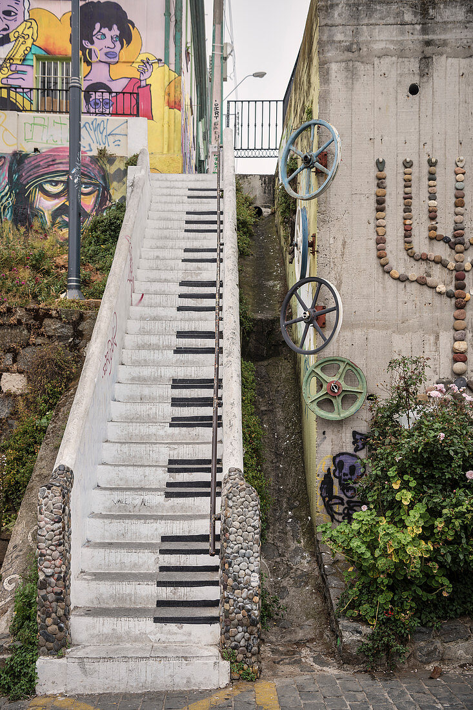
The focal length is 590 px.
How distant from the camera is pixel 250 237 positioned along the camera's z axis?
41.3 ft

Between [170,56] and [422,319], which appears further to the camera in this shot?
[170,56]

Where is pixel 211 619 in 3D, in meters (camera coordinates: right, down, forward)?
(-0.20, 2.19, 4.90)

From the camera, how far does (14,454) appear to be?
7000mm

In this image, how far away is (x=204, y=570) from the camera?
531 cm

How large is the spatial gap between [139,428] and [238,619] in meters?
2.43

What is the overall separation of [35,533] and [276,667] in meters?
2.64

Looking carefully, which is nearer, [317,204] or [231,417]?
[231,417]

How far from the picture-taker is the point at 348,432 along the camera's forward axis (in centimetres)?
642

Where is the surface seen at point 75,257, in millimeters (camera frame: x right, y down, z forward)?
(-2416, -1464, 8898)

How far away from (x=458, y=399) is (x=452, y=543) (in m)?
1.84

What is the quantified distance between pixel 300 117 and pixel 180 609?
6.51 metres

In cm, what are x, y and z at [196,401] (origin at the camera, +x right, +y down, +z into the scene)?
(-45, 52, 674)

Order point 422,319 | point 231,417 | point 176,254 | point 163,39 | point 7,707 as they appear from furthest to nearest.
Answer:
1. point 163,39
2. point 176,254
3. point 422,319
4. point 231,417
5. point 7,707

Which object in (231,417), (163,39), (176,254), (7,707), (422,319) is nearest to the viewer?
(7,707)

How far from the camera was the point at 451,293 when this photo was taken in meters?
6.52

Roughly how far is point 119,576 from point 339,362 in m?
3.10

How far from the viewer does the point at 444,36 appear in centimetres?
660

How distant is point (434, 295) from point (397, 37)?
2922 millimetres

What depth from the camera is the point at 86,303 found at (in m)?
8.43

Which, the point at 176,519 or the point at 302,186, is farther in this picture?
the point at 302,186

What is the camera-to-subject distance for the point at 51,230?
11.7 metres

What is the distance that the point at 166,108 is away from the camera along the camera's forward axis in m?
13.5
